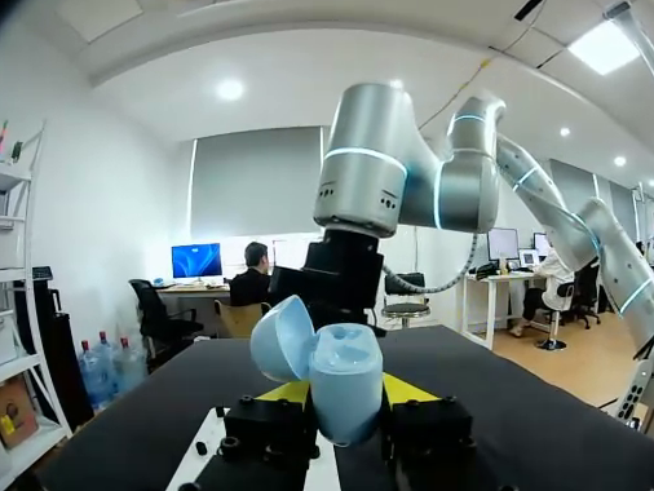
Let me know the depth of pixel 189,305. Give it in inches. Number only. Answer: 102.3
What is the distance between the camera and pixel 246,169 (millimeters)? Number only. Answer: 2987
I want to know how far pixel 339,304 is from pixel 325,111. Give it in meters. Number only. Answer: 2.851
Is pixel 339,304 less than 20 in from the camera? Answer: Yes
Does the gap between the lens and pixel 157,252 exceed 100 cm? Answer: Yes
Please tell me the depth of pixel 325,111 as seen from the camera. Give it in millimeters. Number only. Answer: 2684
